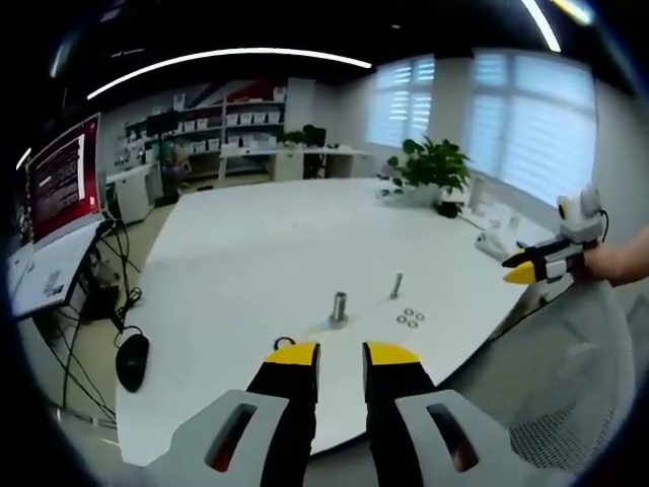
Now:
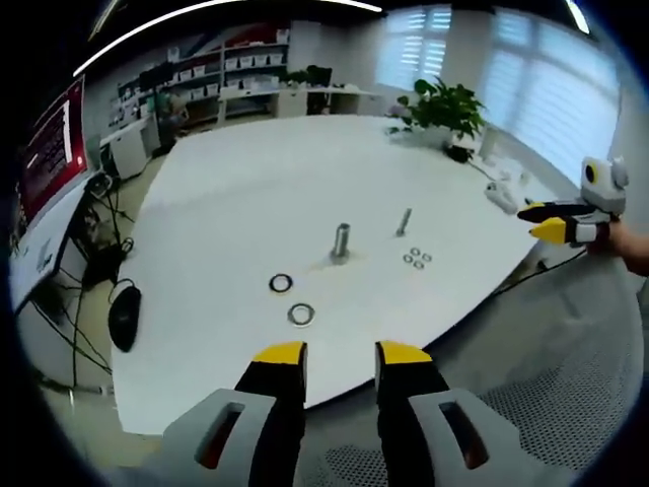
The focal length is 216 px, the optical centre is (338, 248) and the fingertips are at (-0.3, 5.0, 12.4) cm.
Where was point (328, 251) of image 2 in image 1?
[327, 315]
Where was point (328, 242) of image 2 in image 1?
[326, 308]
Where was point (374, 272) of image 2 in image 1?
[370, 334]
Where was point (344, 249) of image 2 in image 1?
[342, 314]
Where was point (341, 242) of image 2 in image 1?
[339, 309]
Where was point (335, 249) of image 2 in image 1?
[333, 314]
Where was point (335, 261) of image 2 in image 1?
[333, 325]
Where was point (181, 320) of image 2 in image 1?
[187, 370]
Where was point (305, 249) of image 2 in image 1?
[304, 311]
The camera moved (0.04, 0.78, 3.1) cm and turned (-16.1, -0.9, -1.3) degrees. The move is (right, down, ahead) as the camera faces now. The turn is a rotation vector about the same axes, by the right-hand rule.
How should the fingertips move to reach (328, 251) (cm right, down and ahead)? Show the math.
In image 1: (327, 315)
Lens distortion: small
Corrected for the turn = (327, 315) rotated by (16.1, 0.9, 1.3) degrees = (330, 252)
Parallax in x = 330 - 328 = 2 px, too small to triangulate
Depth by eye ≈ 36.1 cm
Right of the camera = (x - centre x) * depth / focal length = (328 - 338) * 36.1 / 216 = -1.7 cm
Down from the camera = (y - centre y) * depth / focal length = (251 - 248) * 36.1 / 216 = 0.5 cm
From the fingertips = (right, down, depth) - fingertips = (-1.7, 0.5, 36.1) - (-0.3, 5.0, 12.4) = (-1.4, -4.5, 23.7) cm
Is that point where the fingertips would close? no
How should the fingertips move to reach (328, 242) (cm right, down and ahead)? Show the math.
In image 1: (326, 308)
Lens distortion: small
Corrected for the turn = (326, 308) rotated by (16.1, 0.9, 1.3) degrees = (329, 246)
Parallax in y = 246 - 242 = 4 px, too small to triangulate
Depth by eye ≈ 37.4 cm
Right of the camera = (x - centre x) * depth / focal length = (328 - 338) * 37.4 / 216 = -1.7 cm
Down from the camera = (y - centre y) * depth / focal length = (242 - 248) * 37.4 / 216 = -1.0 cm
From the fingertips = (right, down, depth) - fingertips = (-1.7, -1.0, 37.4) - (-0.3, 5.0, 12.4) = (-1.4, -6.0, 25.0) cm
Is that point where the fingertips would close? no
